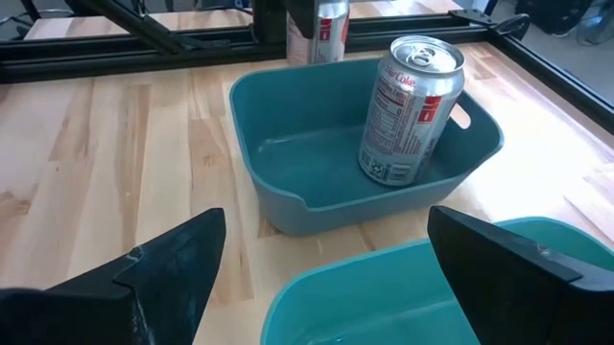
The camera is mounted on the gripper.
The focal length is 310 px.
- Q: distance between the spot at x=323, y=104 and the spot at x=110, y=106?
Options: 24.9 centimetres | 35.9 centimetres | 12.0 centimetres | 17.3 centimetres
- 24.9 centimetres
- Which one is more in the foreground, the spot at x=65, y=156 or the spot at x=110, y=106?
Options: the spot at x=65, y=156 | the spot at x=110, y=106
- the spot at x=65, y=156
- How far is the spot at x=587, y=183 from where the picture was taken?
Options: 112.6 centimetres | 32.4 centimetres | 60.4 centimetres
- 32.4 centimetres
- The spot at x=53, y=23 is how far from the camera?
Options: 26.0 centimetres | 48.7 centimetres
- 48.7 centimetres
